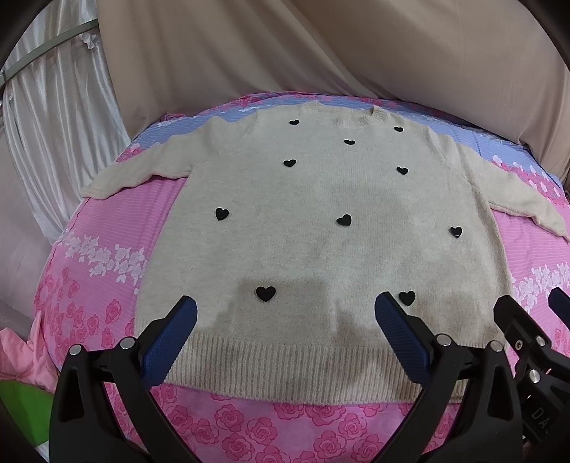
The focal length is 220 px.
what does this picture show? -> A robot gripper's view of a cream heart-patterned sweater laid flat on a floral bedspread, with draped fabric behind it.
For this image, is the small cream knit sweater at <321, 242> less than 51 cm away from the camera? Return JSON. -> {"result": true}
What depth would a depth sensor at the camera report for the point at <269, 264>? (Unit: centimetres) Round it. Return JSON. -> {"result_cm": 24}
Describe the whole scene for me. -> A cream knit sweater with black hearts is spread out with its sleeves stretched to the sides on a pink and blue floral cover. Black gripper parts reach in from the bottom and lower right. Beige fabric hangs behind it, with shiny pale fabric at the left.
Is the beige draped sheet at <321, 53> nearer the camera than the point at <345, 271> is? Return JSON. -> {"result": false}
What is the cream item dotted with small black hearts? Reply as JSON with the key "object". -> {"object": "knit sweater"}
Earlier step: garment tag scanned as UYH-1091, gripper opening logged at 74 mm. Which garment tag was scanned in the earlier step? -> The scanned garment tag was UYH-1091.
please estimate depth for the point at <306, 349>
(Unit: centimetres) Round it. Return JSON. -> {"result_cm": 18}
